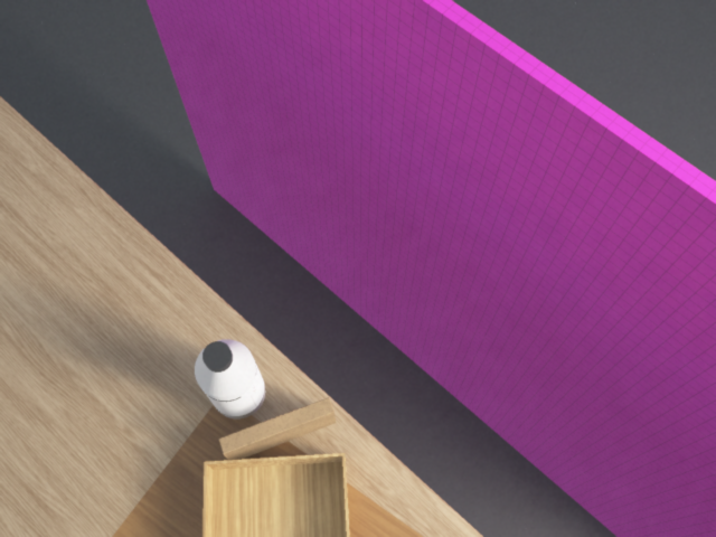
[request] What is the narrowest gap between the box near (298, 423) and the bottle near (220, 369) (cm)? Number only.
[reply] 2.7
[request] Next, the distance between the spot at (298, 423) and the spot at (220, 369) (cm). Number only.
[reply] 12.3
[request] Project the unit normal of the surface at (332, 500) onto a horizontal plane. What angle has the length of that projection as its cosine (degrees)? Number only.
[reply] 90
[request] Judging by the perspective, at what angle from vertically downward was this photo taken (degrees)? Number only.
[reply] 23
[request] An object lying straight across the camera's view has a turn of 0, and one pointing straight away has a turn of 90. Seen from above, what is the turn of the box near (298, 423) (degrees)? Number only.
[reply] 21
